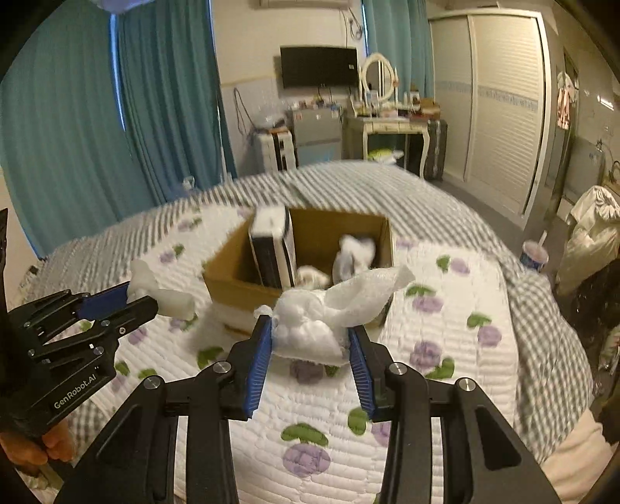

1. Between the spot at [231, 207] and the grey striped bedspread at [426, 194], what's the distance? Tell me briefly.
Somewhere around 502 mm.
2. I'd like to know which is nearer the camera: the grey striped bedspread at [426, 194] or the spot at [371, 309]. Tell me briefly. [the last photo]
The nearer one is the spot at [371, 309].
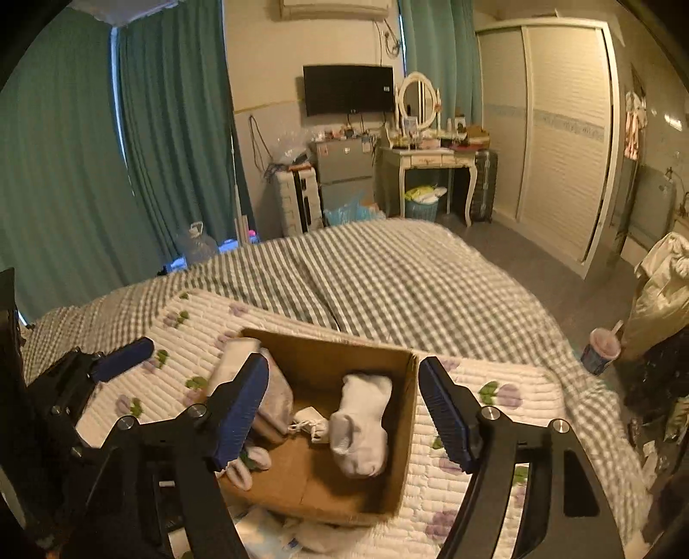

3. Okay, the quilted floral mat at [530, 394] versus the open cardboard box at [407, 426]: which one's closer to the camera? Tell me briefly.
The open cardboard box is closer.
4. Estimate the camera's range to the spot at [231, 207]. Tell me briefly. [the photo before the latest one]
Its depth is about 563 mm.
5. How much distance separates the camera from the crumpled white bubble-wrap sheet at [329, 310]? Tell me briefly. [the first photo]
Roughly 105 mm from the viewpoint.
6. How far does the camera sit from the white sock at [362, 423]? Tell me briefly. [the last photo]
Approximately 240 mm.
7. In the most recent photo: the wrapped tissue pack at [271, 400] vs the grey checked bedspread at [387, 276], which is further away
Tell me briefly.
That would be the grey checked bedspread.
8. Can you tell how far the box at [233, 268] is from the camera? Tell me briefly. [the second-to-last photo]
327 mm, roughly.
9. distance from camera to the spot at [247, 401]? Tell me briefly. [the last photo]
Depth: 90 mm.
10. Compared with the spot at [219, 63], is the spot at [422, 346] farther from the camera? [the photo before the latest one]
no
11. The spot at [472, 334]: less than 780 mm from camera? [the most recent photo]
yes
